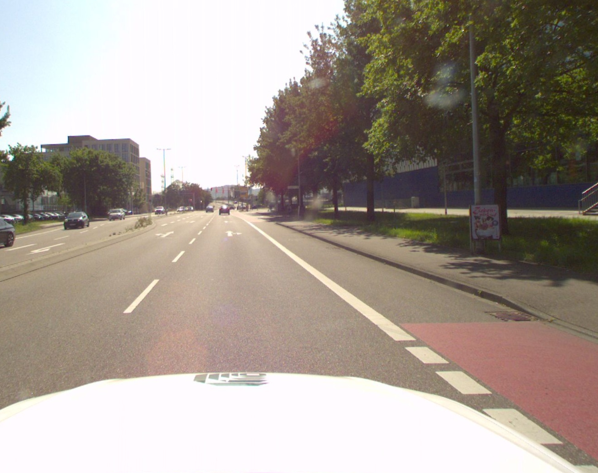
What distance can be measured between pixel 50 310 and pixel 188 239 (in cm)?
1432

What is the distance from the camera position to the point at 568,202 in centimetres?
3563

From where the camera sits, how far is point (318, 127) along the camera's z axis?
31696 millimetres

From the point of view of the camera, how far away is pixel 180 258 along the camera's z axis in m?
12.9

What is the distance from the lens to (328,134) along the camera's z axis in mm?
31665

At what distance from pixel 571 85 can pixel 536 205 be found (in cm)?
2346

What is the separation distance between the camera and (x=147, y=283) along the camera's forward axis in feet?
28.1

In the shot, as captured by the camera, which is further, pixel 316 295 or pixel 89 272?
pixel 89 272

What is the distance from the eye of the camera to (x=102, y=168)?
206ft

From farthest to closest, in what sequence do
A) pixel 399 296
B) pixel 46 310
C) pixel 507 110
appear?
pixel 507 110 > pixel 399 296 > pixel 46 310

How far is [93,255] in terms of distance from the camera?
43.9ft

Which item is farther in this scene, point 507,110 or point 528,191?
point 528,191

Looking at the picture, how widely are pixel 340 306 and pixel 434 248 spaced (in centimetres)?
783

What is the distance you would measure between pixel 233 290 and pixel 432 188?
5111 cm

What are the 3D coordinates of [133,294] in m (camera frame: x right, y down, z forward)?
(-2.93, 1.02, 7.51)

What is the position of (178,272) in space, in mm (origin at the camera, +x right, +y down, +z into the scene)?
(-2908, 842, 10220)

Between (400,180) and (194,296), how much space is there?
60189mm

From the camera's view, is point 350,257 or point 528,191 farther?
point 528,191

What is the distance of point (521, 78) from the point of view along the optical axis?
9.85 metres

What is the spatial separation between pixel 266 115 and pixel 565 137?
119 feet

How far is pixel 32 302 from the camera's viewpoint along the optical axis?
22.2 feet

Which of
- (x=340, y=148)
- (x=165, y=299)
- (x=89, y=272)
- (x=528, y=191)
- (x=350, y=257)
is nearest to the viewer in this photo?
(x=165, y=299)

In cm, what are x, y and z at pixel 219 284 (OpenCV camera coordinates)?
(-163, 93, 871)
